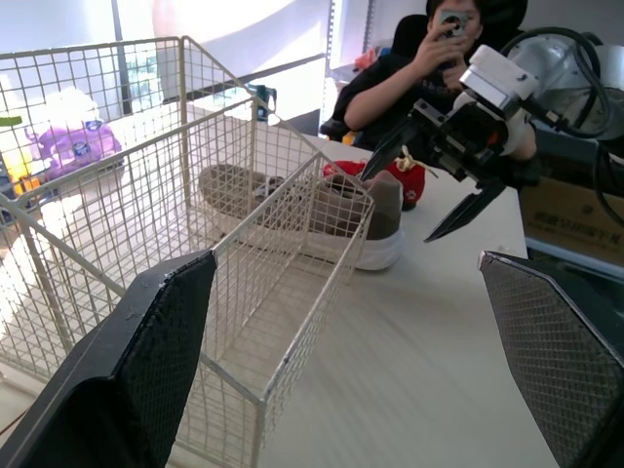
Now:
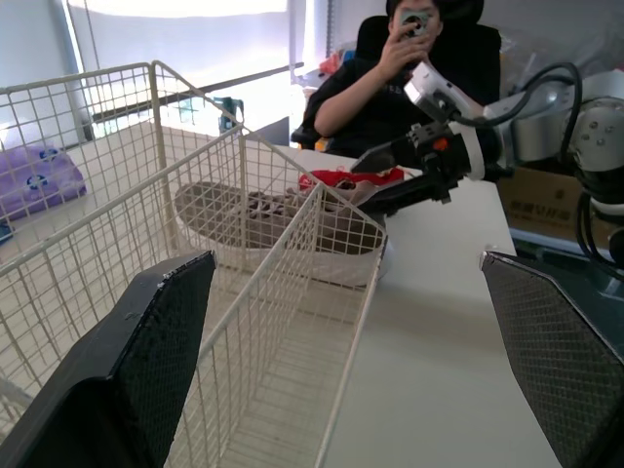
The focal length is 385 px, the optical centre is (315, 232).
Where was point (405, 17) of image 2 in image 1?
[444, 17]
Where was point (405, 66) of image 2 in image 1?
[439, 66]
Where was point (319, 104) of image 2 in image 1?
[350, 98]
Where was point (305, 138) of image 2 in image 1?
[334, 131]
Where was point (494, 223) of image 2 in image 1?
[510, 228]
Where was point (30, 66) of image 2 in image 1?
[80, 41]
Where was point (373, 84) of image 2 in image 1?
[406, 82]
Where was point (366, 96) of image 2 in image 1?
[397, 93]
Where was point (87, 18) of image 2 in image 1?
out of view
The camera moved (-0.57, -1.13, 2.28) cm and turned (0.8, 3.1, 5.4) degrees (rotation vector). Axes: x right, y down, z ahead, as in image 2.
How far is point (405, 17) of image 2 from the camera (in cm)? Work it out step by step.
Same point in image 1: (444, 17)
Lens distortion: small
Corrected for the turn = (444, 17) rotated by (-0.8, -3.1, -5.4) degrees = (400, 17)
Shift in x = 400 - 405 = -5 px, too small to triangulate
Depth ≈ 96.8 cm
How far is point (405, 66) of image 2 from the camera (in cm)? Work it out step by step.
Same point in image 1: (439, 66)
Lens distortion: small
Corrected for the turn = (439, 66) rotated by (-0.8, -3.1, -5.4) degrees = (400, 65)
Shift in x = 400 - 405 = -5 px, too small to triangulate
Depth ≈ 96.0 cm
